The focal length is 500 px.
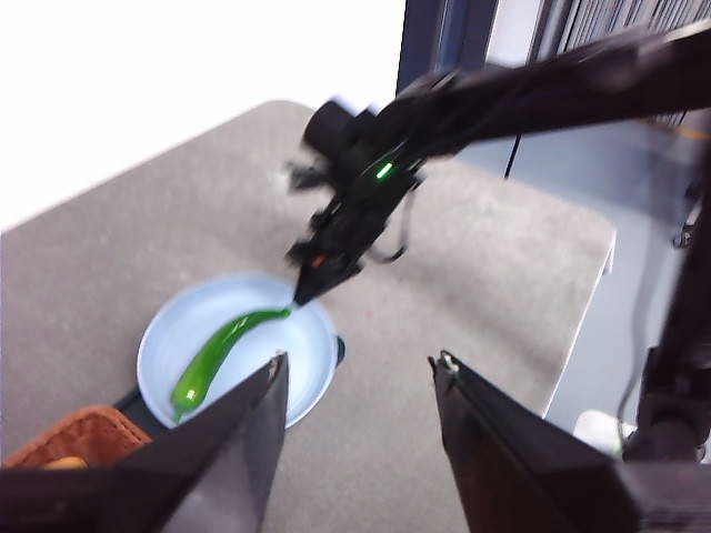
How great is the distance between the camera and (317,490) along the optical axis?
50.9 centimetres

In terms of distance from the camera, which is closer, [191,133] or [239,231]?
[239,231]

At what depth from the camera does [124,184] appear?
859mm

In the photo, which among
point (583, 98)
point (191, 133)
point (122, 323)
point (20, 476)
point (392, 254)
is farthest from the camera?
point (191, 133)

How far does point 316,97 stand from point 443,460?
1.029 meters

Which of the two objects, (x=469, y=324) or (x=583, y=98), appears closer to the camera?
(x=583, y=98)

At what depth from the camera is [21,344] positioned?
608 millimetres

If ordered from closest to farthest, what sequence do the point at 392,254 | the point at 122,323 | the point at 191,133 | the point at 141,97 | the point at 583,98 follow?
the point at 583,98
the point at 122,323
the point at 392,254
the point at 141,97
the point at 191,133

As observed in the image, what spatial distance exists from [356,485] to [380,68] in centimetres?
132.5

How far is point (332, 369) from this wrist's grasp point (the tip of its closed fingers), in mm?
474

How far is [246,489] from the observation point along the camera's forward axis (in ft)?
0.314

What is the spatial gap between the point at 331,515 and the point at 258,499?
0.436 meters

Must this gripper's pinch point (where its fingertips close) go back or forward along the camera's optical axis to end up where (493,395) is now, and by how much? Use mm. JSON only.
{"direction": "back", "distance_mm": 29}

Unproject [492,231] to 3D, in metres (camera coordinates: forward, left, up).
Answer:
(0.856, -0.219, 0.061)

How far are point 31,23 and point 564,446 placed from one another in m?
0.821

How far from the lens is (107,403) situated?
1.833ft

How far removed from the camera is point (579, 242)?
2.796 ft

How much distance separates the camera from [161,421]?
20.76 inches

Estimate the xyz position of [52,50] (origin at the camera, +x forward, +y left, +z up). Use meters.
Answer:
(0.699, 0.430, 0.300)

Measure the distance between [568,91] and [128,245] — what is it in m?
0.632

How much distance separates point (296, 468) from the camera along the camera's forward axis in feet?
1.719

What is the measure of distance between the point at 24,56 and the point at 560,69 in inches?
26.69

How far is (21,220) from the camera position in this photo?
77.3cm

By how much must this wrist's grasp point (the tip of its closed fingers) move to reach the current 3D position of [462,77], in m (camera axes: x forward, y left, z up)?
(0.301, -0.085, 0.190)

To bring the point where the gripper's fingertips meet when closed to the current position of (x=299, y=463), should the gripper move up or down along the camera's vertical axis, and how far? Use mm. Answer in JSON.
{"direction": "down", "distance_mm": 179}

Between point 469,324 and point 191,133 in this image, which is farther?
point 191,133

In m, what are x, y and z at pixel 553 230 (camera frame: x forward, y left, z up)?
(0.873, -0.328, 0.064)
